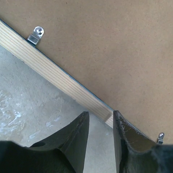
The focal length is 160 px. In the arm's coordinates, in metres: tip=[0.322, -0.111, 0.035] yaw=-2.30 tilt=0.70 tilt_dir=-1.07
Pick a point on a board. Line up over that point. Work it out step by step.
Board: pixel (152, 54)
Where the gripper would land: (99, 111)
Error right in the picture ≈ 0.059 m
Error up in the picture ≈ 0.057 m
Picture right, in the arm's axes = (cos(yaw), sin(yaw)) = (cos(-2.30), sin(-2.30)) = (-0.666, -0.746)
Picture up, in the arm's axes = (-sin(yaw), cos(yaw)) = (0.746, -0.666)
Move = error right · picture right + error up · picture up = 0.059 · (-0.666, -0.746) + 0.057 · (0.746, -0.666) = (0.003, -0.082) m
Goal = tip + move = (0.322, -0.111) + (0.003, -0.082) = (0.325, -0.193) m
Length of the move = √(0.003² + (-0.082)²) = 0.082 m
Lined up before moving (within 0.02 m)? 0.082 ≥ 0.02, so no
